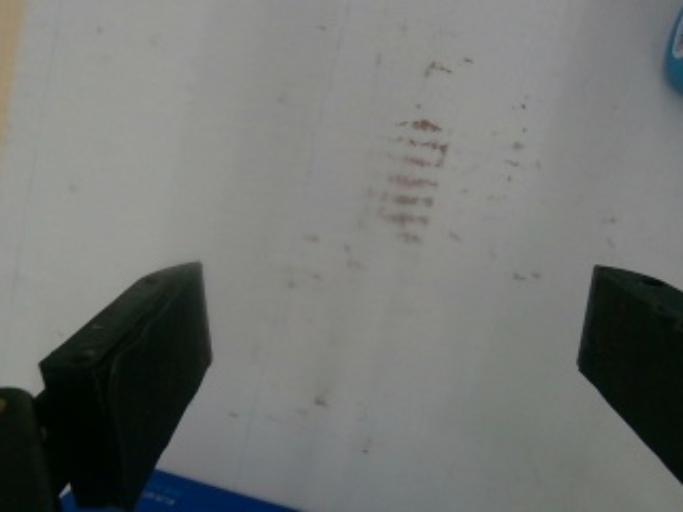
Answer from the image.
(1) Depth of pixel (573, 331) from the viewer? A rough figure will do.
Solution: 0.27 meters
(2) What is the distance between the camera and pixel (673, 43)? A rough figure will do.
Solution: 0.25 meters
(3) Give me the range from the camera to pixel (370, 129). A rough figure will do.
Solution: 0.28 meters
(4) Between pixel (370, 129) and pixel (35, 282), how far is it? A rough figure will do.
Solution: 0.24 meters
